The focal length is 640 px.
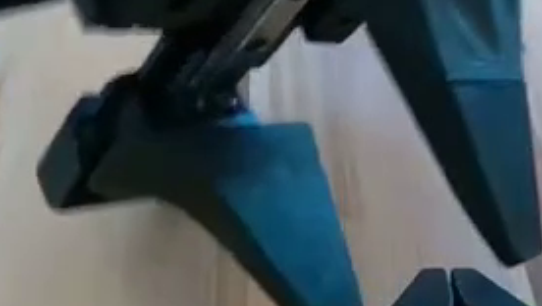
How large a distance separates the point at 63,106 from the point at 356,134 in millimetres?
121

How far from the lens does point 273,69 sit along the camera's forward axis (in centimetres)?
26.9

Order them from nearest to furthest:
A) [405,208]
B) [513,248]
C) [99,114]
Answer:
[513,248] < [99,114] < [405,208]

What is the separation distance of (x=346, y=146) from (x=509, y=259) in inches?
4.71

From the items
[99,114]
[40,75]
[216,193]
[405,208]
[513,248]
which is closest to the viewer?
[513,248]

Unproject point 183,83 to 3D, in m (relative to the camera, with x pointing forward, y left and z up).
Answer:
(0.178, 0.022, 0.018)

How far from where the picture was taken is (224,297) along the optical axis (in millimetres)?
205

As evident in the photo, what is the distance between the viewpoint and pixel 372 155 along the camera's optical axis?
0.754ft

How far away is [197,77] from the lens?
17.6 cm

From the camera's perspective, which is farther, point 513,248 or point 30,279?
point 30,279

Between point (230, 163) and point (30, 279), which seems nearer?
point (230, 163)

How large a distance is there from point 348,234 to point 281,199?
0.137 ft

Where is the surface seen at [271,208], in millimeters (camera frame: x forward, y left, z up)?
(174, -1, -15)

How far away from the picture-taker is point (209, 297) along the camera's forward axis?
0.206m

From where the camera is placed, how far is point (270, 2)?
15.4 cm

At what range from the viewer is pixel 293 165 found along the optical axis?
0.620 feet

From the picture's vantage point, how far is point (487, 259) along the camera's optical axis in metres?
0.193

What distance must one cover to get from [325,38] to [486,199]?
0.077 m

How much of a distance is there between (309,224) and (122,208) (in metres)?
0.086

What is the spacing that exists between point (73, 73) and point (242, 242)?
0.154 meters

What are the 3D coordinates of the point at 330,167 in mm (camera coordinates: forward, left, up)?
(230, -22, -5)

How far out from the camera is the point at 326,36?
6.97 inches

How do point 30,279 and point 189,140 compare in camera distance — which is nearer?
point 189,140
